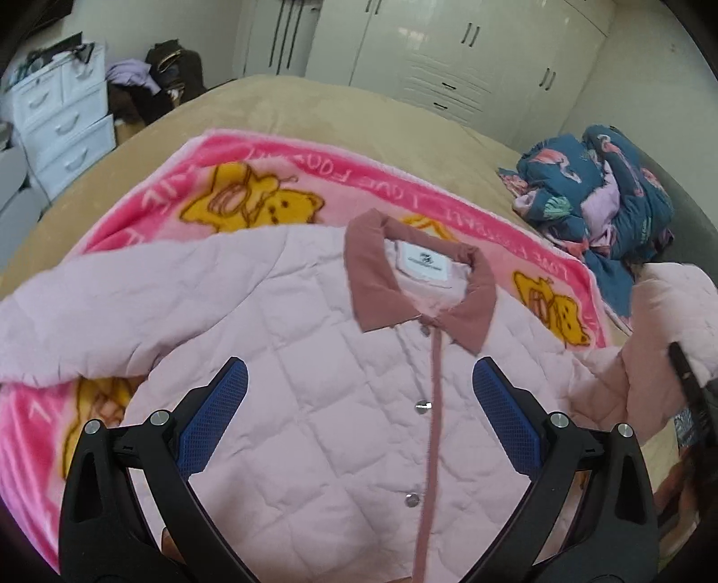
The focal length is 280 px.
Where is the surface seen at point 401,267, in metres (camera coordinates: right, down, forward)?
(0.059, -0.026, 0.375)

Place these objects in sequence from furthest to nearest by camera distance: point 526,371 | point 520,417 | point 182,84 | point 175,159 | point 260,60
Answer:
point 260,60, point 182,84, point 175,159, point 526,371, point 520,417

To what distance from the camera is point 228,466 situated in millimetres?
175

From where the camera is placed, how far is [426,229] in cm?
48.3

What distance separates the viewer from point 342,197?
0.468m

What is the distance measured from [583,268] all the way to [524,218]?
9.06 inches

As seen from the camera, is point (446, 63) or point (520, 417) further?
point (446, 63)

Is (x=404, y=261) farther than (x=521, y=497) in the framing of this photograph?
Yes

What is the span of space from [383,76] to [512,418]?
2474 mm

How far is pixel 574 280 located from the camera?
564 mm

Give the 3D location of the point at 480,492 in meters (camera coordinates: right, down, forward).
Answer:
(0.126, 0.214, 0.206)

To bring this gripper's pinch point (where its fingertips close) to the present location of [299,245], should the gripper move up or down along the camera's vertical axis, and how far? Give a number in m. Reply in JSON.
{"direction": "up", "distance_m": 0.085}

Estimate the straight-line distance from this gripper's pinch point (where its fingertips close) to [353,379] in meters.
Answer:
0.145

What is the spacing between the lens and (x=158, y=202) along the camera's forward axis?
333 mm

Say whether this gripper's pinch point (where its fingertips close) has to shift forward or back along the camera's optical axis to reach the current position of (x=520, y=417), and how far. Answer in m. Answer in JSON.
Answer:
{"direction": "back", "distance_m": 0.062}

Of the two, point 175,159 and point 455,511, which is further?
point 175,159

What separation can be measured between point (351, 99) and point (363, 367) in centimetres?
115.0

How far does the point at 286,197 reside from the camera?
42.9 centimetres

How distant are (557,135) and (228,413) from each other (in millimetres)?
3045

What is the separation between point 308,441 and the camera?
8.35 inches

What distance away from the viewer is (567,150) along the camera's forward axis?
70.4 centimetres

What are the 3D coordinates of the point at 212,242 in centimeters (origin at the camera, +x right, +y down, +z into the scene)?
(-17.6, -5.2, 29.8)

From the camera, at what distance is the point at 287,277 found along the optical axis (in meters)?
0.306

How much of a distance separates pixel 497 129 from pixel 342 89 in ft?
5.522

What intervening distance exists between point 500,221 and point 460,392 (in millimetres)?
472

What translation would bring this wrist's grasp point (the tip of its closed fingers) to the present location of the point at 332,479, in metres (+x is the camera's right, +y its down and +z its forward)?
(-0.022, 0.131, 0.064)

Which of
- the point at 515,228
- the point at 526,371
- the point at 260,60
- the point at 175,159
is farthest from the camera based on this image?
the point at 260,60
